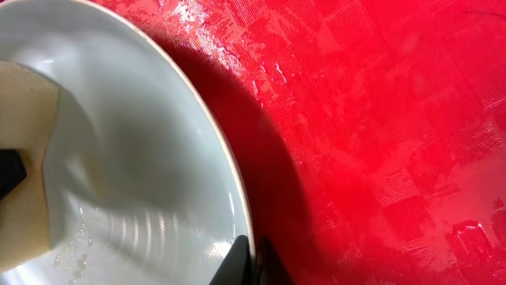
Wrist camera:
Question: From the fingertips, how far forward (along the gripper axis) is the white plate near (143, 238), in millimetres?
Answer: approx. 19 millimetres

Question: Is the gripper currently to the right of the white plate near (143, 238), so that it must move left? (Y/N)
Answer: Y

